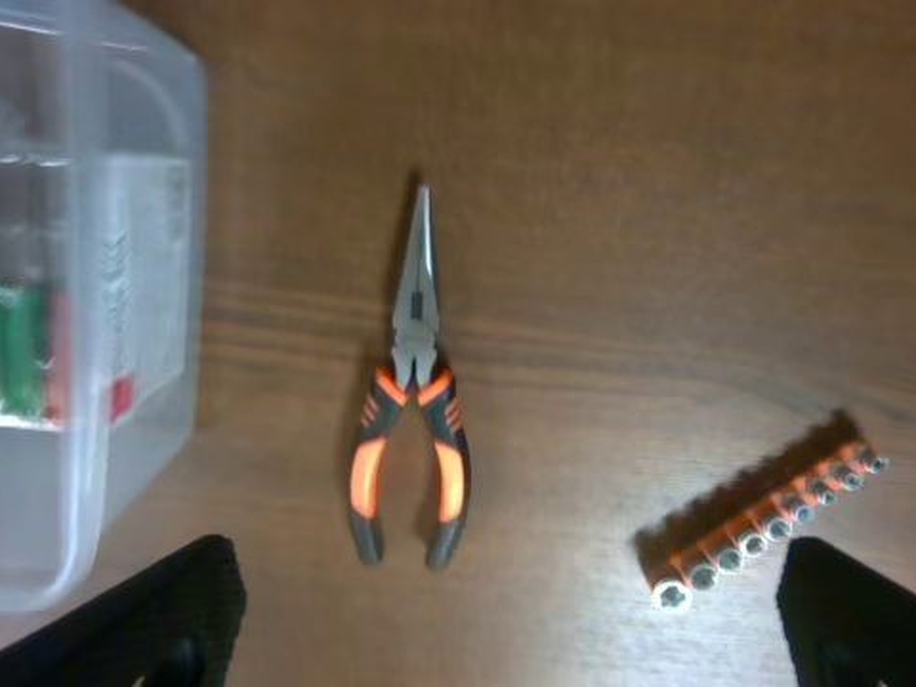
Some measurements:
Is the pliers leftward or rightward of the gripper? Left.
In this image, is the container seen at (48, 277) less than 110 mm from the tips of the fingers? (yes/no) No.
Camera distance of the pliers, in mm? Approx. 257 mm.
